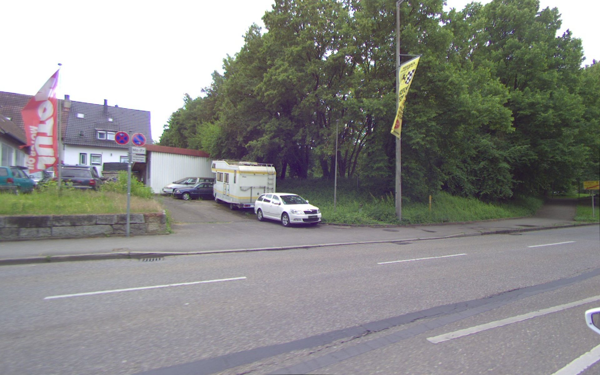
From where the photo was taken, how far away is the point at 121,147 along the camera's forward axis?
4089 cm

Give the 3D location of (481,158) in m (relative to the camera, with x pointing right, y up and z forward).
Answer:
(14.09, 2.38, 24.17)

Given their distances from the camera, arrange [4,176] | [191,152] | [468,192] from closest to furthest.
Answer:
1. [4,176]
2. [468,192]
3. [191,152]

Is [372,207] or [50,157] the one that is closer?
[50,157]

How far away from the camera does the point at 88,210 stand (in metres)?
9.69

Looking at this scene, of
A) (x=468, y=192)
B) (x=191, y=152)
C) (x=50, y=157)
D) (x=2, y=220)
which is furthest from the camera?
(x=191, y=152)

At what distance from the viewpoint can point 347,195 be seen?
63.2ft

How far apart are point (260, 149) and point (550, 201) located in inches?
1342

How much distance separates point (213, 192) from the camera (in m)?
23.5

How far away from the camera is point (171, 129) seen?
59690 millimetres

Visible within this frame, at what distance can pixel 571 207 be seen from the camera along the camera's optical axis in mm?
28005

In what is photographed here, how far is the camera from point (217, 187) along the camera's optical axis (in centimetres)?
2156

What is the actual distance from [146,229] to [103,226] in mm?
1209

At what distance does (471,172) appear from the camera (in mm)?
24070

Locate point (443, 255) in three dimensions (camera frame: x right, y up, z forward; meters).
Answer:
(3.45, -1.53, 7.48)

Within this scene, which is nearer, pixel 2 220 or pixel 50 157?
pixel 2 220

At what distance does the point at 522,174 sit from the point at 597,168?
14.1 m

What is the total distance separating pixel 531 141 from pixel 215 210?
82.1 feet

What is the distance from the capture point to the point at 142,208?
10.7m

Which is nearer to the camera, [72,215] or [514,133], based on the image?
[72,215]

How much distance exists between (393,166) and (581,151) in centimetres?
1728

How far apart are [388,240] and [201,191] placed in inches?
706

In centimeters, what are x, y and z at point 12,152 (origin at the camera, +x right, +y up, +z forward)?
(-2370, 294, 2518)
